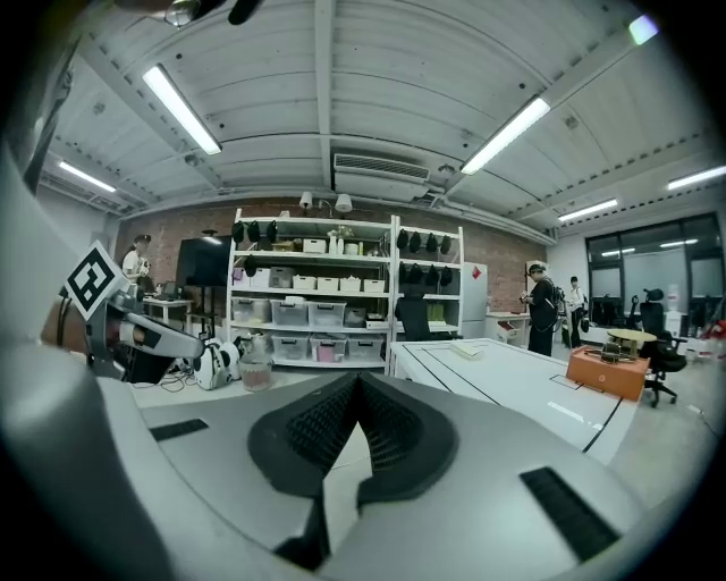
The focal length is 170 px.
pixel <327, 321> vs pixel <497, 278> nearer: Pixel <327, 321>
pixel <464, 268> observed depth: 217 centimeters
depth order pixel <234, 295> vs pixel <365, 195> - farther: Pixel <365, 195>
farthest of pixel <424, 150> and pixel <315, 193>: Pixel <315, 193>
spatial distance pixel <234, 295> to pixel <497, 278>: 463 centimeters
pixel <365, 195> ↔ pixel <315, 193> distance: 79 centimeters
